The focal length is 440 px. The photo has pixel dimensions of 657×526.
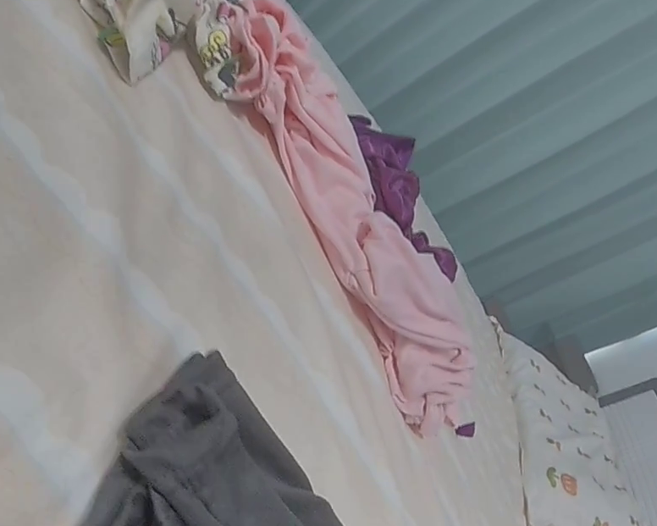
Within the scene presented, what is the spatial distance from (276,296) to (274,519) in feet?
0.46

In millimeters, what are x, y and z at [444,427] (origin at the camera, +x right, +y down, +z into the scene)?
(136, 174, 478)

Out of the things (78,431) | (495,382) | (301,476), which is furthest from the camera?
(495,382)

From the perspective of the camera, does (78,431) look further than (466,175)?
No

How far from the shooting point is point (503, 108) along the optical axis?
1459 millimetres

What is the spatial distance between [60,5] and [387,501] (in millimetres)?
389

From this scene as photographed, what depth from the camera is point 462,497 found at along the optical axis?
0.44 meters

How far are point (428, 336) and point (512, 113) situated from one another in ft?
4.31

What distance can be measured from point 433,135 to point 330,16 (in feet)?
1.65

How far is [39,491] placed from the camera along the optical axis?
94 millimetres

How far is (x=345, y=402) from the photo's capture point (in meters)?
0.29

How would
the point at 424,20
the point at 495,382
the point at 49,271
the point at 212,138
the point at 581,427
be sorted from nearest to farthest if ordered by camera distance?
the point at 49,271, the point at 212,138, the point at 495,382, the point at 581,427, the point at 424,20

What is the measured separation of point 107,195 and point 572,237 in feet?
5.50

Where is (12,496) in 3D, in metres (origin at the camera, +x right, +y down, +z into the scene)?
(-0.084, 0.062, 0.086)

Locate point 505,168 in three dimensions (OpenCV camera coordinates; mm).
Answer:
(597, -324, 1525)

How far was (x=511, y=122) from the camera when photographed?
1.47 m

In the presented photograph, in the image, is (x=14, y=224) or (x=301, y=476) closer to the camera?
(x=14, y=224)

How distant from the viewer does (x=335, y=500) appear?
227mm

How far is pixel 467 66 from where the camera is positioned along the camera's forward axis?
143.5 centimetres

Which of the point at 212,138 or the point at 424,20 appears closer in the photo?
the point at 212,138

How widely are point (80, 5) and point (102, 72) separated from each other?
0.07 meters

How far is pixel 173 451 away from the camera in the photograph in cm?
13.1

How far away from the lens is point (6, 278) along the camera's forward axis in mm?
120
